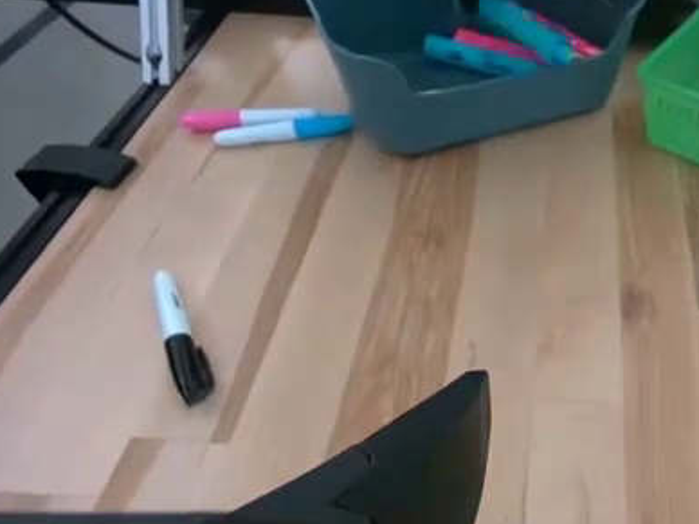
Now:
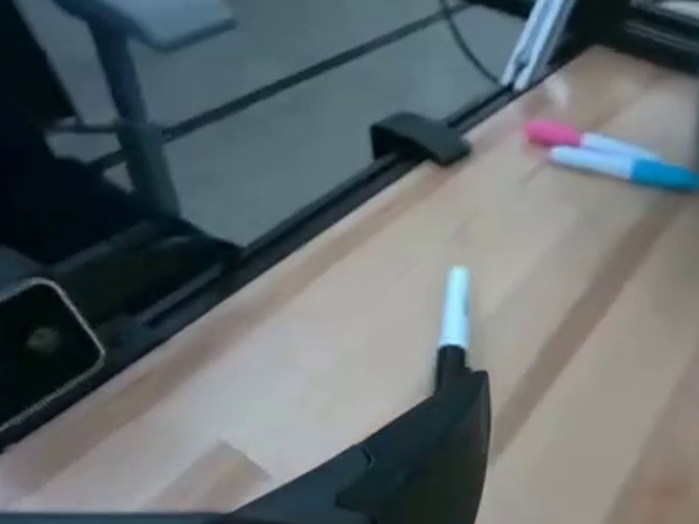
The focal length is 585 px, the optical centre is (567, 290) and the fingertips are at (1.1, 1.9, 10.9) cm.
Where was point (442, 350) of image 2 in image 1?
[167, 342]
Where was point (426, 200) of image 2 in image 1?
[106, 225]
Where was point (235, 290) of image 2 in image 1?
out of view
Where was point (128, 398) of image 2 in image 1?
out of view
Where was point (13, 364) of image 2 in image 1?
out of view
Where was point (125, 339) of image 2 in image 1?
out of view
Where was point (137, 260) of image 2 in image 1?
out of view
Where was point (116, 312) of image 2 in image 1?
out of view
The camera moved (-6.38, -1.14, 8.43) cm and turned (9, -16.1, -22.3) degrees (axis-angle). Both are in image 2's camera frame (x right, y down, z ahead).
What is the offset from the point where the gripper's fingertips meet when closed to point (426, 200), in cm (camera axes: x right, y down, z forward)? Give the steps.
In image 1: (106, 225)
Lens distortion: small
Without the rotation = (106, 225) rotated by (-9, 16.1, 22.3) degrees = (363, 205)
Disparity in x = 363 - 426 = -63 px
Pixels from centre = 363 - 567 = -204 px
Depth = (focal length * move right - pixels from centre * move ahead) / disparity = (585 * (-6.38) - (-204) * 8.43) / (-63) = (-3732.3 - (-1719.72)) / (-63) = -2012.58 / (-63) = 31.9 cm
Right of the camera = (x - centre x) * depth / focal length = (426 - 567) * 31.9 / 585 = -7.7 cm
Down from the camera = (y - centre y) * depth / focal length = (200 - 290) * 31.9 / 585 = -4.9 cm
From the fingertips = (right, down, depth) - fingertips = (-7.7, -4.9, 31.9) - (1.1, 1.9, 10.9) = (-8.8, -6.8, 21.0) cm
If I closed now, would that point be between the fingertips? no
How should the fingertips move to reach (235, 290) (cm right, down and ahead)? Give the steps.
In image 1: out of view, so can't triangulate
Depth by eye: about 25.3 cm
Right of the camera = (x - centre x) * depth / focal length = (235 - 567) * 25.3 / 585 = -14.4 cm
Down from the camera = (y - centre y) * depth / focal length = (290 - 290) * 25.3 / 585 = 0.0 cm
From the fingertips = (right, down, depth) - fingertips = (-14.4, 0.0, 25.3) - (1.1, 1.9, 10.9) = (-15.5, -1.9, 14.4) cm
If I closed now, would that point be between the fingertips? no
